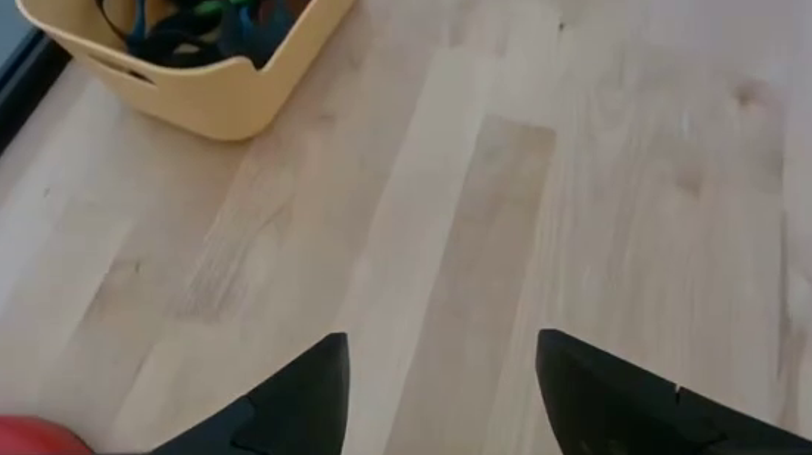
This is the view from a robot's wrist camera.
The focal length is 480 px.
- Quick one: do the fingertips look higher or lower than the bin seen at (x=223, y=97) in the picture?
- lower
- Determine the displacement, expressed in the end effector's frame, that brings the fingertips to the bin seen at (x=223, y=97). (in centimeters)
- left 10.5 cm, then up 5.1 cm, then forward 17.6 cm
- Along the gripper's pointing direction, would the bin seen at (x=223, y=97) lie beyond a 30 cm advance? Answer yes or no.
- no
